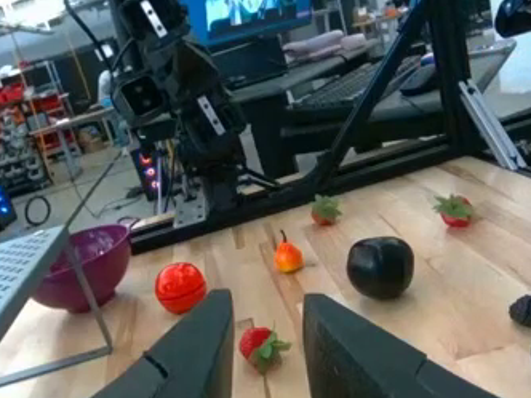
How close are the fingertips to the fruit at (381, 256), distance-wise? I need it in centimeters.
37.8 cm.
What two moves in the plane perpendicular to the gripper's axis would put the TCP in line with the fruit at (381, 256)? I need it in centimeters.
Right by 13.2 cm / down by 13.1 cm.
